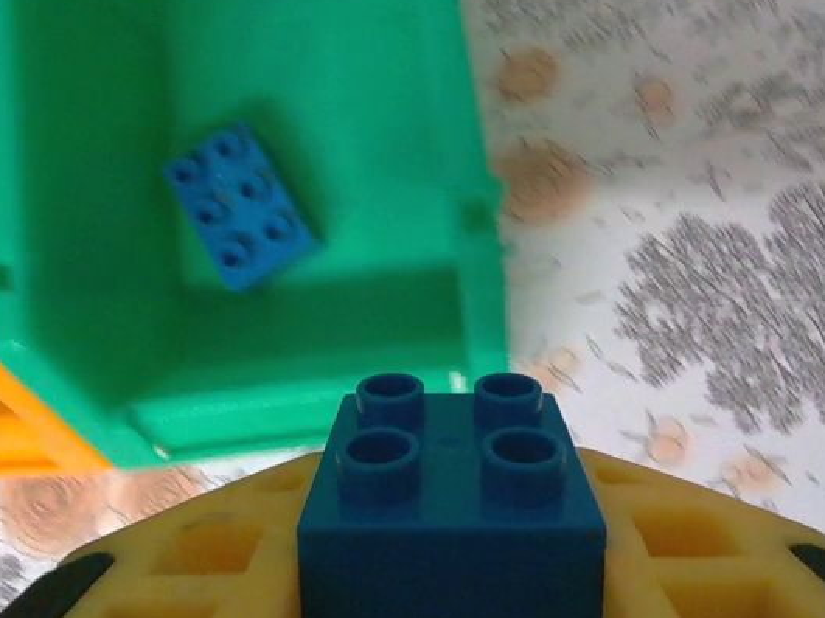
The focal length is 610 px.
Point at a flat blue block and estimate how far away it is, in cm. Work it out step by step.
Pixel: (241, 205)
Edge pixels: (201, 145), (276, 270)
Apparent size = sqrt((276 - 201)^2 + (270 - 145)^2) = 146 px
True size: about 5.0 cm
Distance from the camera = focal length * true size / apparent size = 610 * 5.0 / 146 = 20.9 cm
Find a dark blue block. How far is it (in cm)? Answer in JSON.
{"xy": [452, 500], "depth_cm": 6.8}
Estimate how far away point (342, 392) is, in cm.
17.4
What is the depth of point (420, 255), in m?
0.210
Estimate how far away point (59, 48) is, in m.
0.163
